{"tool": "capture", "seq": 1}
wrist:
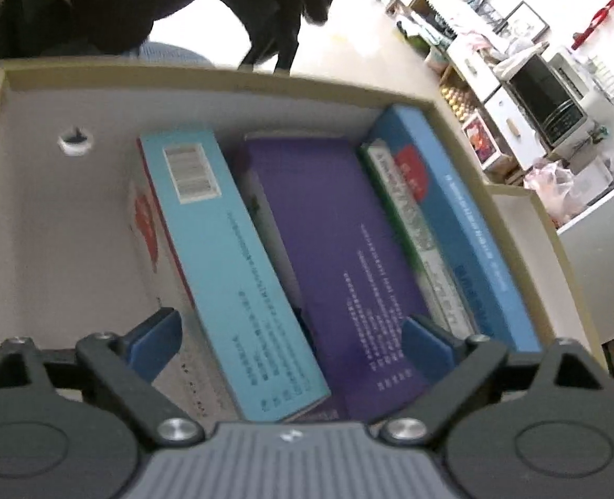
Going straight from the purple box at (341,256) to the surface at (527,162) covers 1.742 m.
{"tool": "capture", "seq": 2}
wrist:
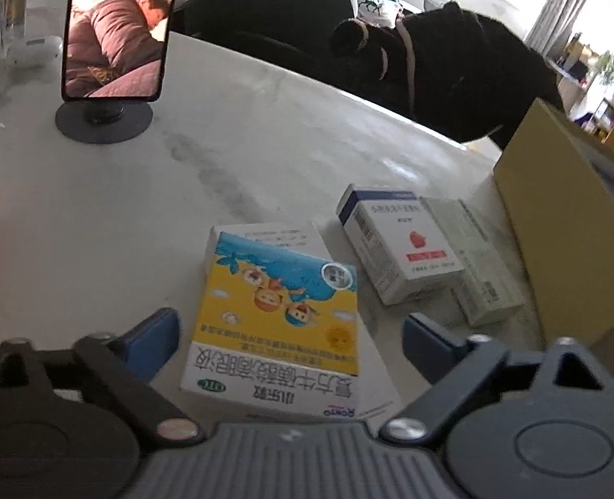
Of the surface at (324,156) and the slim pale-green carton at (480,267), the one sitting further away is the surface at (324,156).
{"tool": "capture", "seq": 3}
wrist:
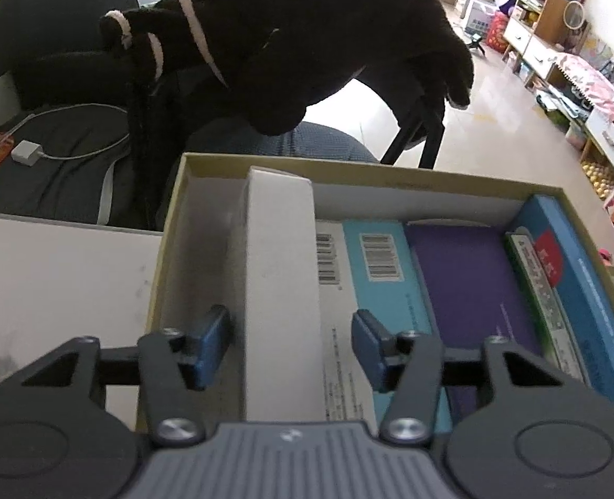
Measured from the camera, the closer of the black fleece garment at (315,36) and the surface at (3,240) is the surface at (3,240).
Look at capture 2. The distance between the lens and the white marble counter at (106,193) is 0.230 m.
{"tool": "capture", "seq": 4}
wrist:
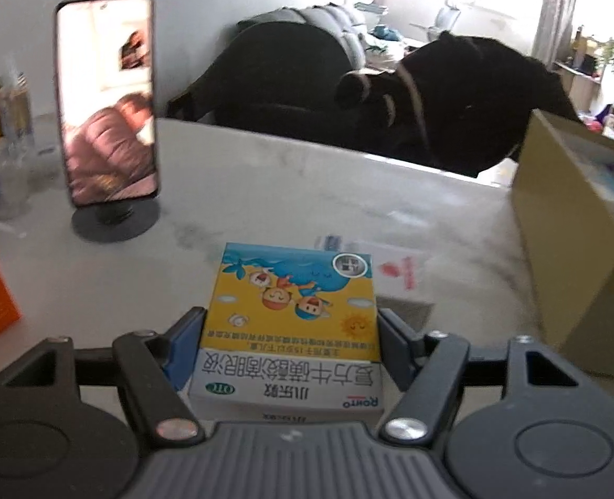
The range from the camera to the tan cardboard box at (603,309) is 0.196 m.
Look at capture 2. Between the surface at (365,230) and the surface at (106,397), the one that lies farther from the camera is the surface at (365,230).
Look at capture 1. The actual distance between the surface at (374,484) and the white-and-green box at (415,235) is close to 0.149 m.
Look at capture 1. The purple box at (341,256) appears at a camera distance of 0.169 m.
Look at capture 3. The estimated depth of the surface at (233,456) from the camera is 0.057 m.
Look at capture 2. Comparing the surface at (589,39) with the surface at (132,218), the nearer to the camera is the surface at (132,218).
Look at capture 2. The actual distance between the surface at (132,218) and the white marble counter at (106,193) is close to 0.029 m.
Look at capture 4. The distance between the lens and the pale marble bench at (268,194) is 0.379 m.
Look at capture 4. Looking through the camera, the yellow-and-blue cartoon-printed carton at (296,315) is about 0.139 m away.
